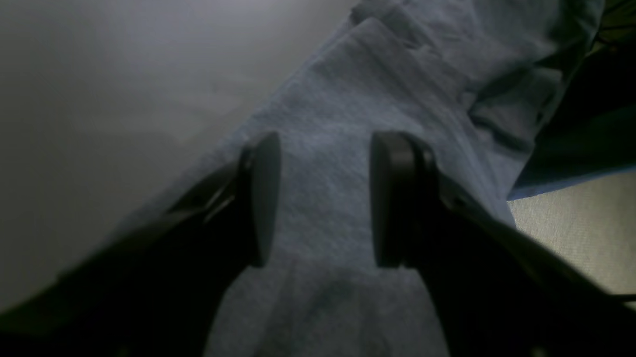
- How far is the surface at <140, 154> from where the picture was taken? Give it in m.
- Depth: 0.180 m.
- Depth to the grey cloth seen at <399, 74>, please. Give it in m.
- It's about 0.212 m away.
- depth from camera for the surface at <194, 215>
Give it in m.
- Depth: 0.076 m.
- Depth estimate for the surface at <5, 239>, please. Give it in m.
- Close to 0.159 m.
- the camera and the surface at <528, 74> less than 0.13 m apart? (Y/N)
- N
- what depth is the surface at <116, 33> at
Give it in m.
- It's roughly 0.186 m from the lens.
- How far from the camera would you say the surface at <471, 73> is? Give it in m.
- About 0.236 m from the camera.
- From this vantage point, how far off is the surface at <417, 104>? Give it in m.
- It's roughly 0.213 m from the lens.
